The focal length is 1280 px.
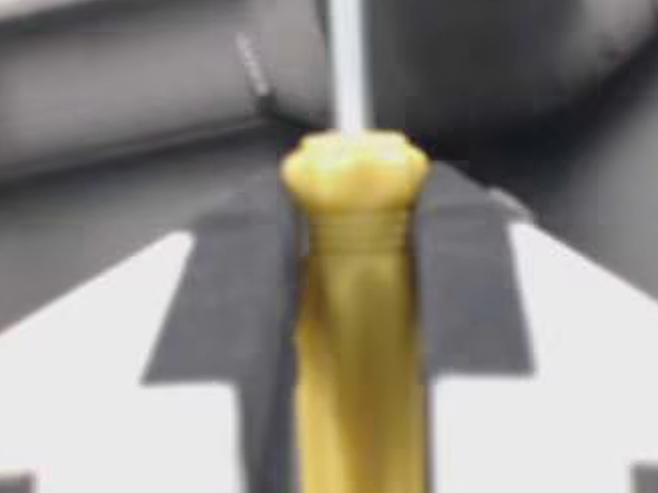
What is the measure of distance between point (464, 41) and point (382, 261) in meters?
0.444

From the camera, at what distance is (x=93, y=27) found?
78.9 cm

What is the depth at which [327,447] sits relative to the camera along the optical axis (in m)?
0.126

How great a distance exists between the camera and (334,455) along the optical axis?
12.6 cm

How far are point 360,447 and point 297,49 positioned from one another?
536mm

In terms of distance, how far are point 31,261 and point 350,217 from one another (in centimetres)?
50.6

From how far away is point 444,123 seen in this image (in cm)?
57.0

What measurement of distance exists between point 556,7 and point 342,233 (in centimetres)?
46.4

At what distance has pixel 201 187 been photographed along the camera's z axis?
2.052 ft

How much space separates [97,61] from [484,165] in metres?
0.287

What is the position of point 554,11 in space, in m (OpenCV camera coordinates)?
(0.100, -0.104, 0.562)

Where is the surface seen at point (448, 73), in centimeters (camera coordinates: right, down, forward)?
(5.2, -7.6, 56.0)

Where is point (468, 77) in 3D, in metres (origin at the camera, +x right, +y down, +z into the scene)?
(0.061, -0.075, 0.561)

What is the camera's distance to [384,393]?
12.5cm

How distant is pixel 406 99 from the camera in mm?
568

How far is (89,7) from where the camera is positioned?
0.788m

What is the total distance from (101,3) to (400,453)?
699 mm

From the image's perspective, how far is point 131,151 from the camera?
65.8 cm
